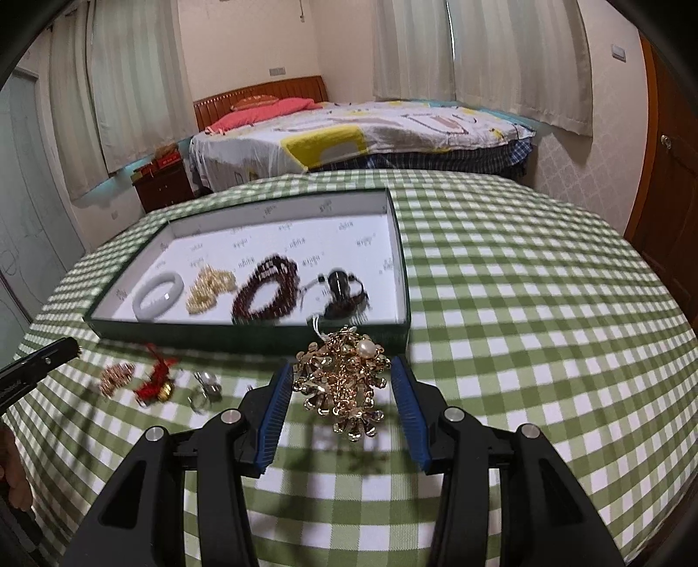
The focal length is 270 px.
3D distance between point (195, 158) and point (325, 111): 110.8 cm
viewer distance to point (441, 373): 15.5 cm
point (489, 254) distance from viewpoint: 23.5 cm
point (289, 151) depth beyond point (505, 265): 29.2 cm
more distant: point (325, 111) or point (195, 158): Point (195, 158)
